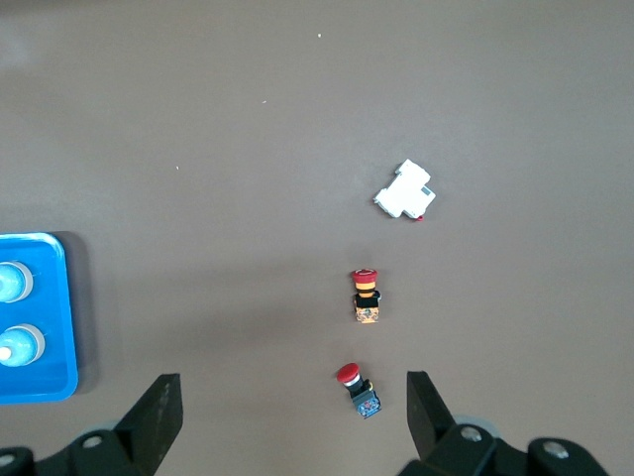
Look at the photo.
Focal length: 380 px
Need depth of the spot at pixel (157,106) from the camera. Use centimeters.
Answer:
58.2 centimeters
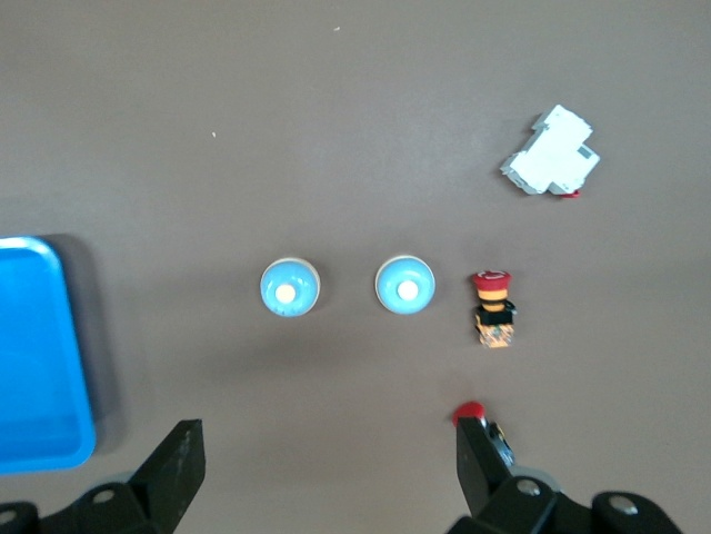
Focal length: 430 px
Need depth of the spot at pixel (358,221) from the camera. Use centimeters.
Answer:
46.4 centimeters
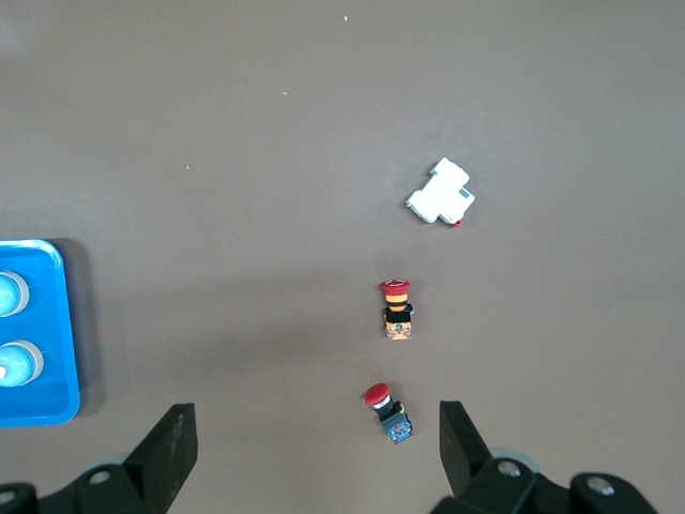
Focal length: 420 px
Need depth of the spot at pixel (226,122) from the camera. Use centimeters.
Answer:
56.4 centimeters
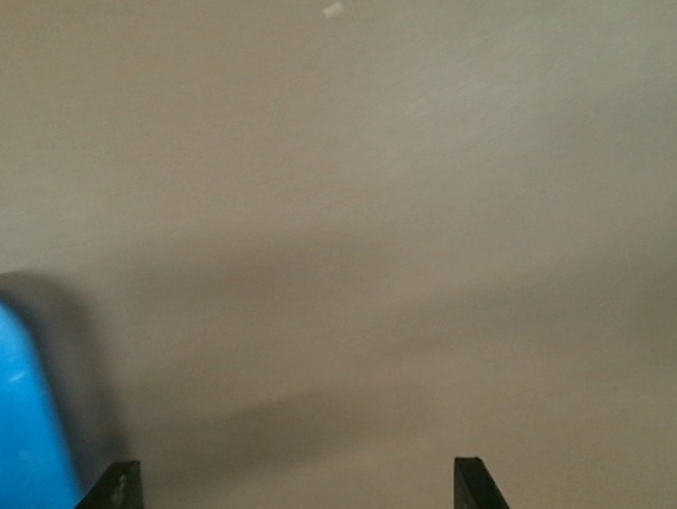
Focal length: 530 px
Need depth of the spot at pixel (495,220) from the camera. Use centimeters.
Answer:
26.9 centimeters
